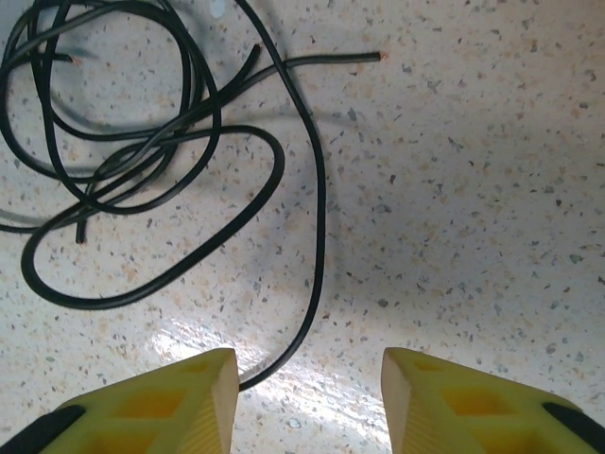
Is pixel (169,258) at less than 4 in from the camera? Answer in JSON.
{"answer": false}

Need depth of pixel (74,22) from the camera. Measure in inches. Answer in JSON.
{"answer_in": 6}

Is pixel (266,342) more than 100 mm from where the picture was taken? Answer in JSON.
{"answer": true}

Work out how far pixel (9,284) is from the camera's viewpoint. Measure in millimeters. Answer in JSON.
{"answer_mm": 173}

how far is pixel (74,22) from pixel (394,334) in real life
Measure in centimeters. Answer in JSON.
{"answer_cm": 18}

